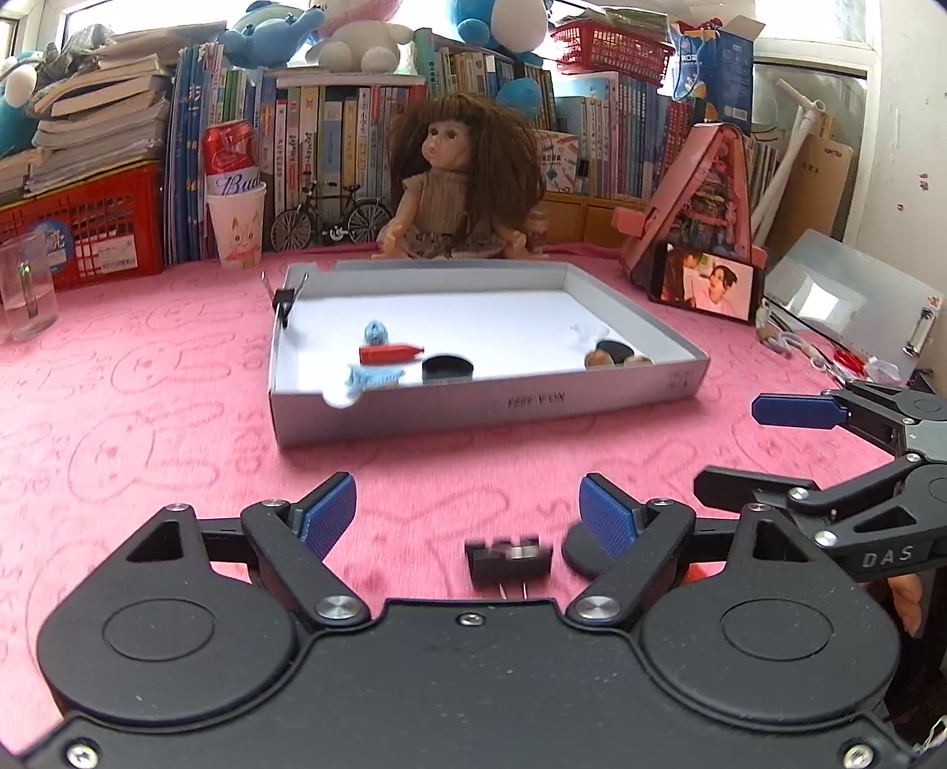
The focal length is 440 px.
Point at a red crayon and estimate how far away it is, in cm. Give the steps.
Position in the image: (379, 354)
Opposite edges: (360, 356), (420, 353)
Apparent size = √((420 − 360)² + (356 − 353)²) = 60 px
Physical size ≈ 4.3 cm
Depth = focal length × physical size / apparent size = 440 × 4.3 / 60 = 31.5 cm
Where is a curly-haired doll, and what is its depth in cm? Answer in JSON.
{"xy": [468, 185], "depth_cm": 50.9}
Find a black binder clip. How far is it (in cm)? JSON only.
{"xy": [501, 564], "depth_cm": 16.3}
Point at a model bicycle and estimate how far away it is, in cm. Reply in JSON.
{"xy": [363, 220], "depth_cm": 57.6}
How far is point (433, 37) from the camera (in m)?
0.52
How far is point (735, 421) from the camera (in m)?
0.29
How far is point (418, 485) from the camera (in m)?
0.21
